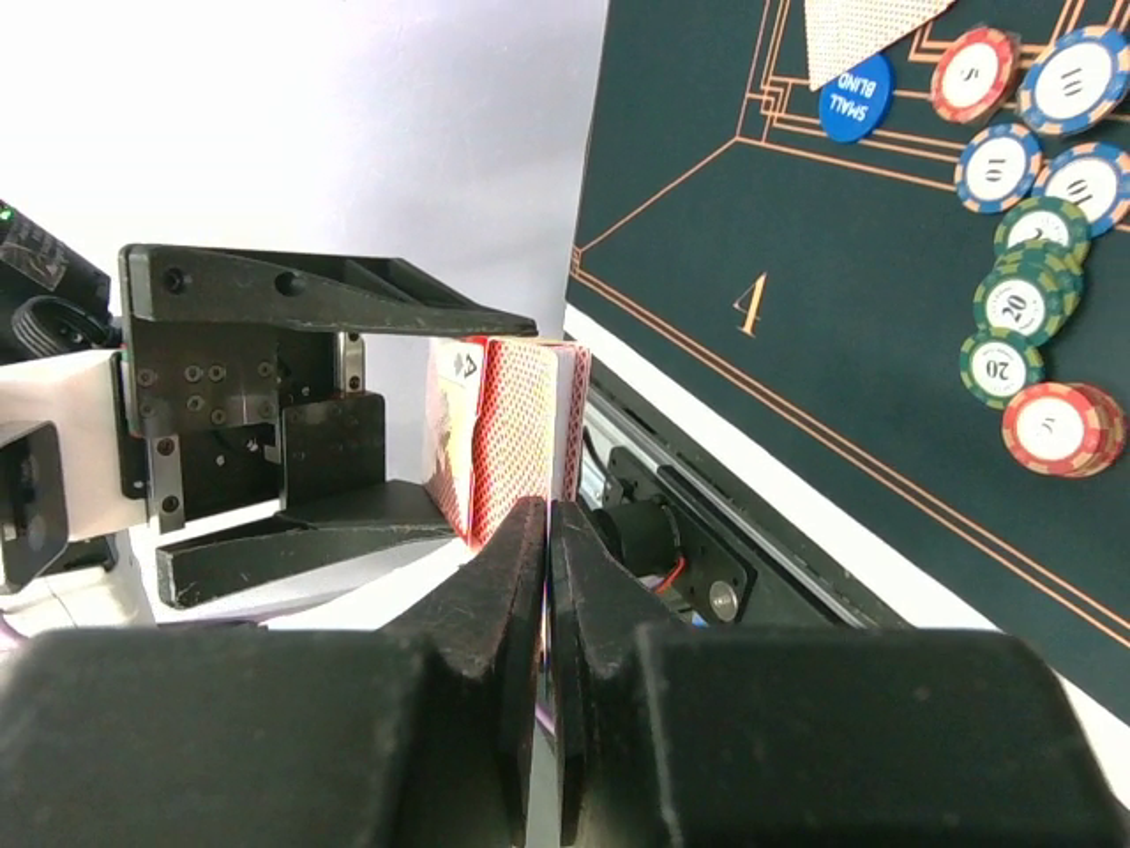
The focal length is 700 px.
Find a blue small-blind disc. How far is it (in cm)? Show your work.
Pixel: (857, 98)
Edge pixels: (823, 125), (892, 79)
Apparent span = √((892 - 823)² + (125 - 79)²) = 83 px
Actual span ≈ 4.4 cm
Distance = focal length · actual span / apparent span = 700 · 4.4 / 83 = 37.1 cm
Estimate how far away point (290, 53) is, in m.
0.567
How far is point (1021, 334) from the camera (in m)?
0.312
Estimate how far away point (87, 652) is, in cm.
3.3
